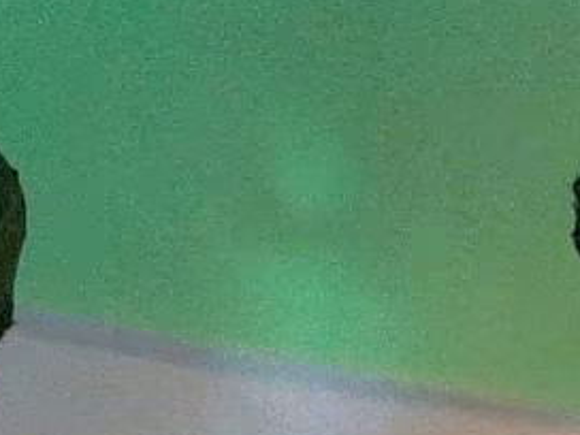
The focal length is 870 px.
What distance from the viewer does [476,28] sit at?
0.21 metres

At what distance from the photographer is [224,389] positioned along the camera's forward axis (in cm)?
32.5

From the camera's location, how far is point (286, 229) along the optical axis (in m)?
0.26

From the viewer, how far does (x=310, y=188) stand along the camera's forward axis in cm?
25.1

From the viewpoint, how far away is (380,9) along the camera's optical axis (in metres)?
0.21

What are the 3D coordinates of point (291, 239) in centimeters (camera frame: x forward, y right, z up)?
(26.6, 0.0, -0.6)

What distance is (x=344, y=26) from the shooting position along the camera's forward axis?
21.4cm

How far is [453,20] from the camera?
0.21 m

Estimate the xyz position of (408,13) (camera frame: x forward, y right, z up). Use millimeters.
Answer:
(209, 29, 50)

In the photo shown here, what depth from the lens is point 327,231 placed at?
0.26 meters

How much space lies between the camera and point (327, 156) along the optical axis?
242 mm
